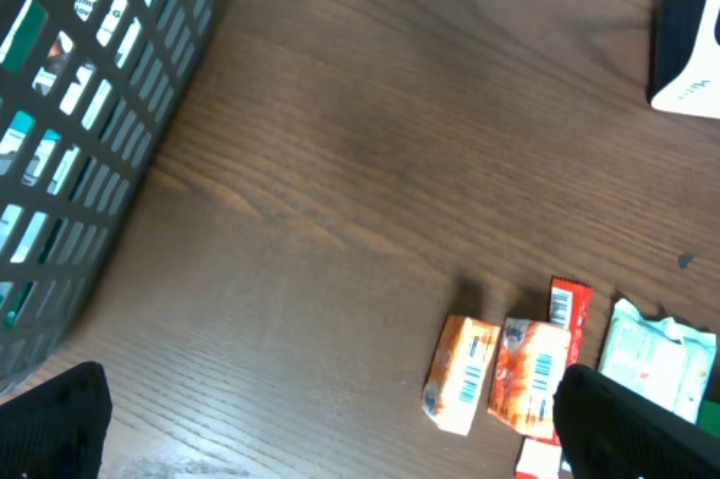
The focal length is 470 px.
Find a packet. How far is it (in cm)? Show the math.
Position in the image: (466, 341)
Edge pixels: (441, 429), (474, 319)
Size in pixels = √((474 − 441)² + (429 − 319)²) = 115 px
Actual size ≈ 7.5 cm
Distance from the camera = focal length × actual size / size in pixels = 470 × 7.5 / 115 = 30.7 cm
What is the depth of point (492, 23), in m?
0.40
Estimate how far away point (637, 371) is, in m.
0.34
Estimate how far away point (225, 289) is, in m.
0.36
